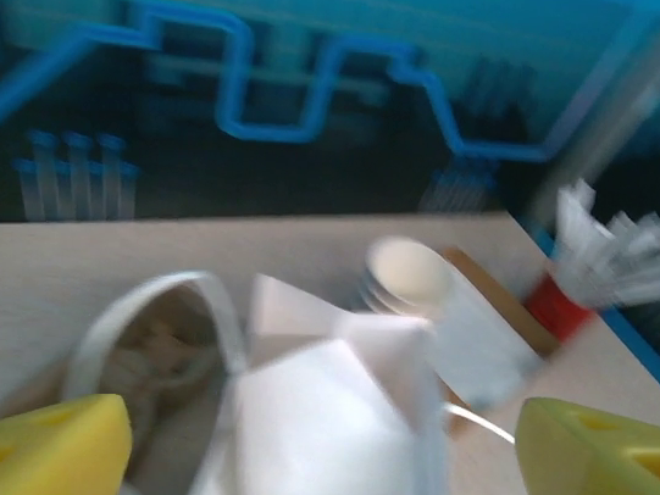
is pixel (161, 360) closer than 110 cm to the camera
yes

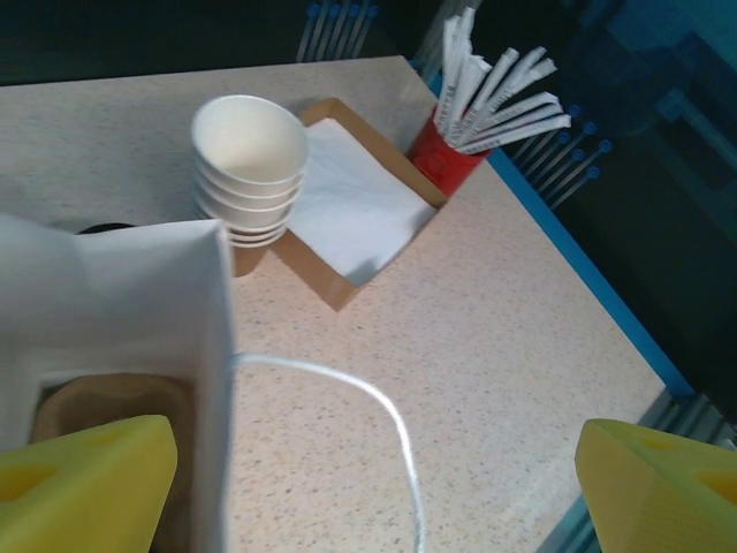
is pixel (74, 191) closer than 110 cm to the camera
yes

